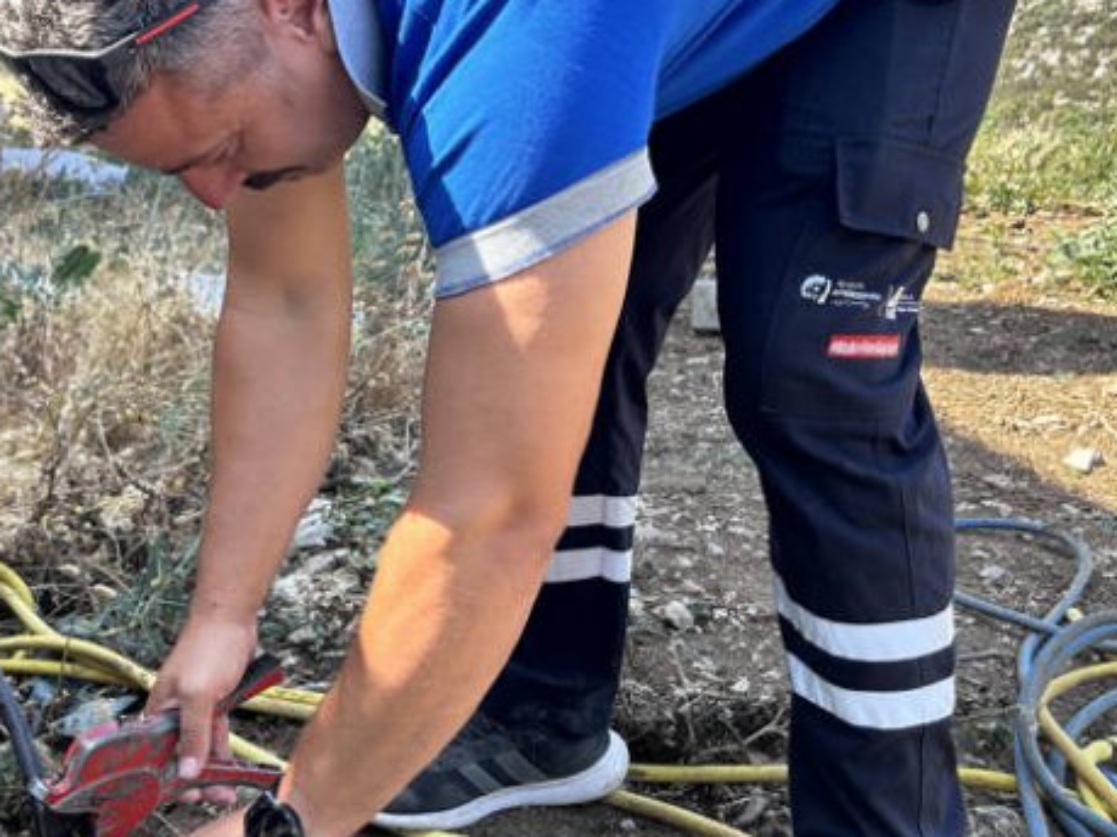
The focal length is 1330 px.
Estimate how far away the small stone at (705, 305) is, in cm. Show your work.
Opposite edges: (701, 276), (706, 336)
Real size ~ 22.3 cm
Size in pixels = sqrt((706 - 701)**2 + (336 - 276)**2) = 60 px
Depth = focal length * real size / size in pixels = 1330 * 22.3 / 60 = 494.3 cm
